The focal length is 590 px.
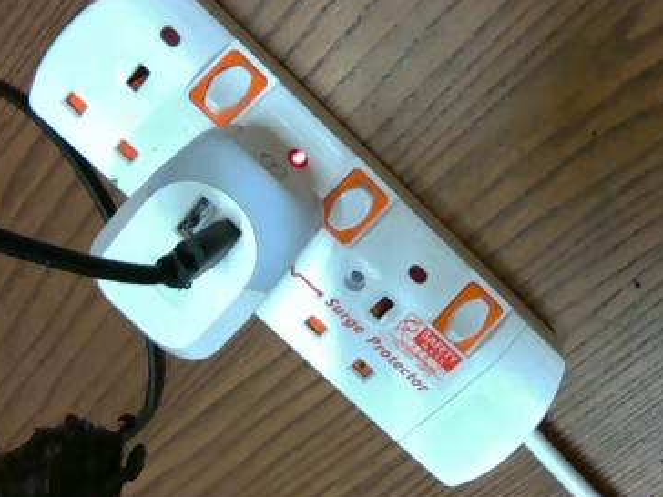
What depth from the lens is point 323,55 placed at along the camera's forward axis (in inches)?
7.97

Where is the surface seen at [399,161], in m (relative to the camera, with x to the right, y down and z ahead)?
(0.025, -0.031, 0.207)

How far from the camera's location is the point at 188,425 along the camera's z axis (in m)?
0.265

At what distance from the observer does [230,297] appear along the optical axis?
0.566 ft

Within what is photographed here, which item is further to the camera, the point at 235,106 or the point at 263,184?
the point at 235,106

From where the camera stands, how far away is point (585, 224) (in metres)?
0.198

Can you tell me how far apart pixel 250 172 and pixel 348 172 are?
3.9cm

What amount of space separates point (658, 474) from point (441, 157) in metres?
0.153

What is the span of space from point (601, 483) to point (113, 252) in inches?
7.90

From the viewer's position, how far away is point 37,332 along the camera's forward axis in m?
0.267

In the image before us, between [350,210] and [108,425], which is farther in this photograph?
[108,425]

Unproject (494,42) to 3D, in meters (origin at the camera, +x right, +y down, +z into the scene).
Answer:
(0.054, -0.068, 0.187)

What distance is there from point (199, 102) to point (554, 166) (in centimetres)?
11.9

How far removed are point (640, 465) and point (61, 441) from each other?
21.7cm

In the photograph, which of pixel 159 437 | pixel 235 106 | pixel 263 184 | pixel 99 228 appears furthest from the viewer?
pixel 159 437

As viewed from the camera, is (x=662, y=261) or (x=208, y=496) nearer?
(x=662, y=261)

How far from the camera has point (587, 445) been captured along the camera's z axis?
22.4 cm

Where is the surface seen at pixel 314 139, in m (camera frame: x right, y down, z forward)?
(-0.005, -0.035, 0.190)

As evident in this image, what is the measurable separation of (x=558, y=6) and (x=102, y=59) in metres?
0.146

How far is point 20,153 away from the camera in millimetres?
242

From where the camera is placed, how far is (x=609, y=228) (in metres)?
0.196

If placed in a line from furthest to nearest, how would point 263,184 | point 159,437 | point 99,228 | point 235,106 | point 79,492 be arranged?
point 159,437 > point 99,228 > point 235,106 > point 263,184 > point 79,492

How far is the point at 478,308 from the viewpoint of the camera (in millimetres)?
193
